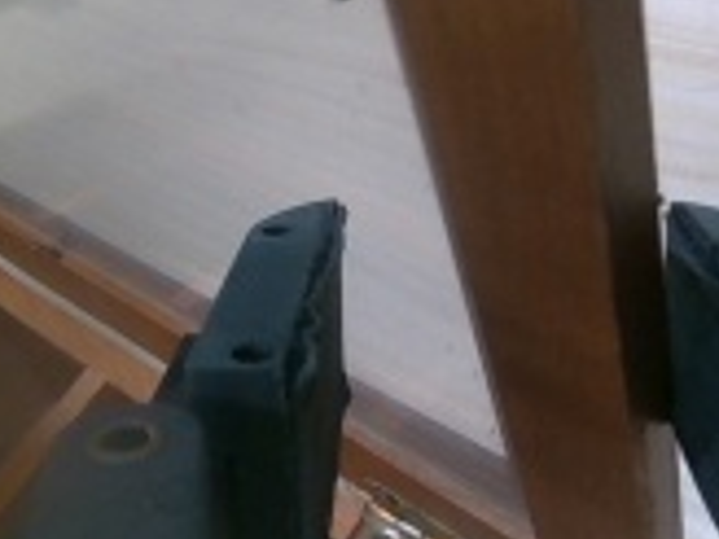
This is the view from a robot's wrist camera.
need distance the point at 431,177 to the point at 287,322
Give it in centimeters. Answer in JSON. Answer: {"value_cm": 1.8}
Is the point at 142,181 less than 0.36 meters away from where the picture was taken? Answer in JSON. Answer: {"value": true}
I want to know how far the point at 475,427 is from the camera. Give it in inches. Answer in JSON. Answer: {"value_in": 4.5}
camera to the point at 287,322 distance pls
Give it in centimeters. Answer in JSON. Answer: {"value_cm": 7.7}
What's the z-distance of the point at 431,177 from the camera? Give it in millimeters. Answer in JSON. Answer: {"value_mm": 83}
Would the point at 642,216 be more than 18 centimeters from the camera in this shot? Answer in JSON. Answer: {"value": false}
